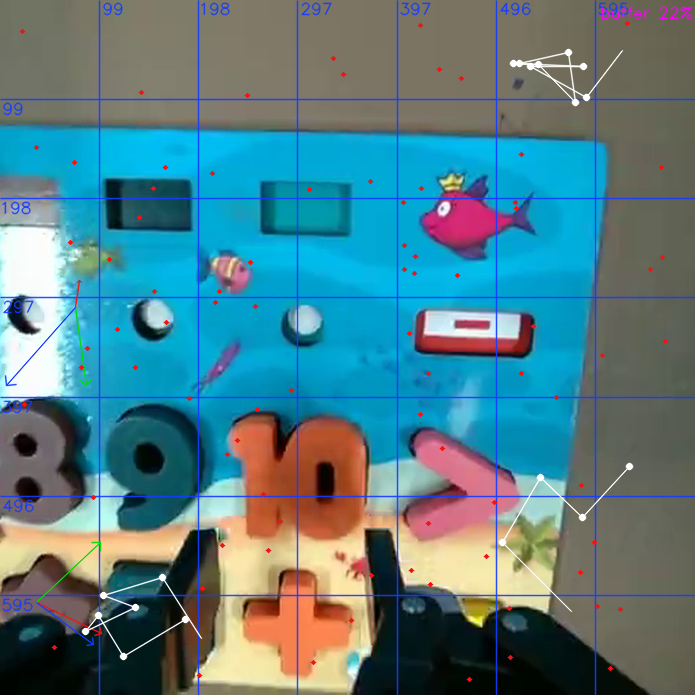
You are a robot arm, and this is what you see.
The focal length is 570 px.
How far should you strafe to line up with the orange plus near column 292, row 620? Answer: left 0.002 m
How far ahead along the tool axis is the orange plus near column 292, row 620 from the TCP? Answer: 0.022 m
